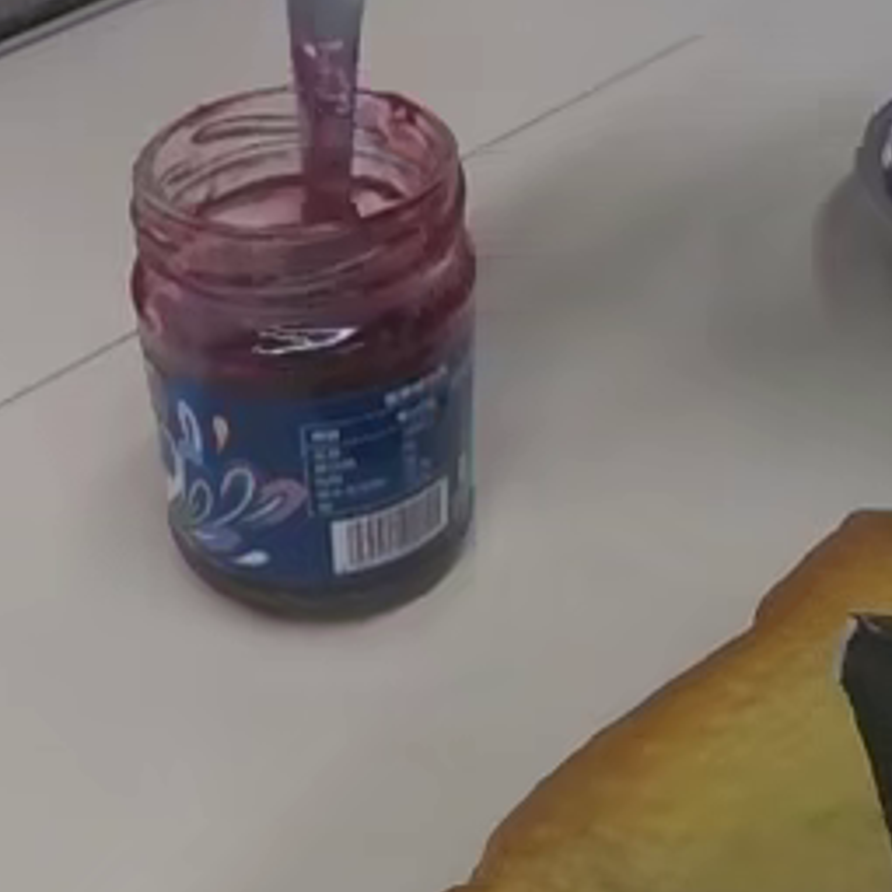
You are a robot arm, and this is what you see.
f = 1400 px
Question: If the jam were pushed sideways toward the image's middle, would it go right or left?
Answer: Right

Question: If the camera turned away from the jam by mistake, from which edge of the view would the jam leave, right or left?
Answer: Left

